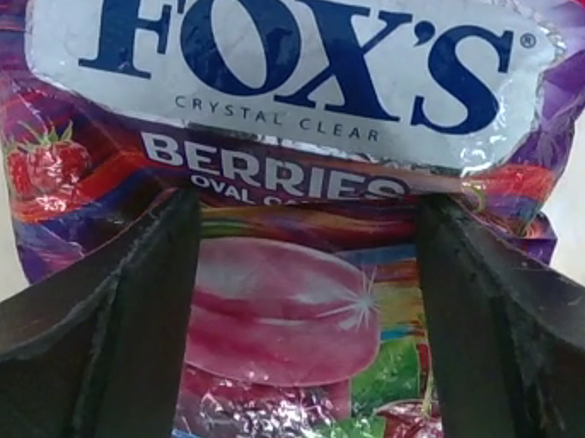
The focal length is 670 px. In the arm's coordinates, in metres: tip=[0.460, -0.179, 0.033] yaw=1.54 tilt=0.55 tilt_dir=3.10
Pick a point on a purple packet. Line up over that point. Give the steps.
Purple packet: pixel (312, 53)
Spot straight below the gripper: (308, 207)
Error right in the picture ~ 0.001 m
Error up in the picture ~ 0.039 m
Picture right, in the arm's axes = (cos(yaw), sin(yaw)) = (cos(1.54), sin(1.54)) = (0.031, 1.000)
Picture up, in the arm's axes = (-sin(yaw), cos(yaw)) = (-1.000, 0.031)
Move = error right * picture right + error up * picture up = 0.001 * (0.031, 1.000) + 0.039 * (-1.000, 0.031) = (-0.039, 0.002) m
Target = tip + move = (0.460, -0.179) + (-0.039, 0.002) = (0.421, -0.177) m
Length of the move = sqrt((-0.039)**2 + 0.002**2) = 0.039 m
Lined up to begin with (within 0.02 m)? 0.039 >= 0.02, so no
